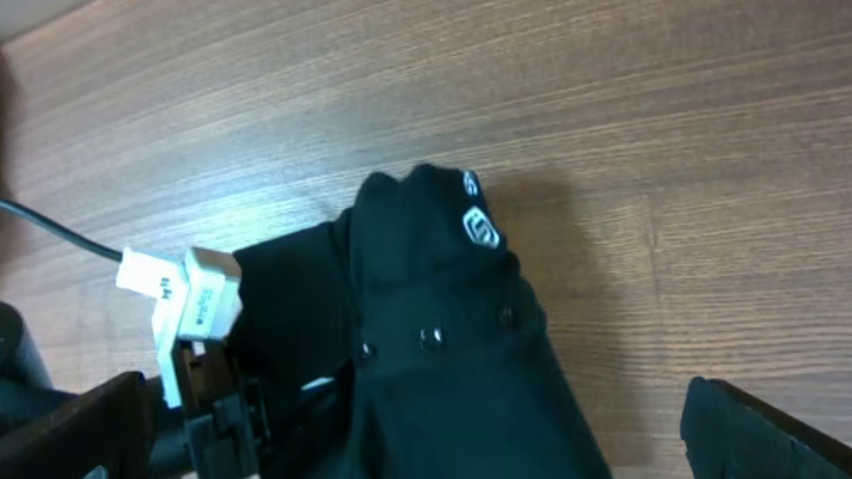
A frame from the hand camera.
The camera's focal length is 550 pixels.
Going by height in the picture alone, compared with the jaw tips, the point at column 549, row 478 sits lower.
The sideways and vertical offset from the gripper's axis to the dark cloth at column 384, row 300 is 22 millimetres to the left and 76 millimetres down.
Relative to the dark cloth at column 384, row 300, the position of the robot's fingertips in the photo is lower.
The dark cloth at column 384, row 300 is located 159 millimetres from the end effector's fingertips.
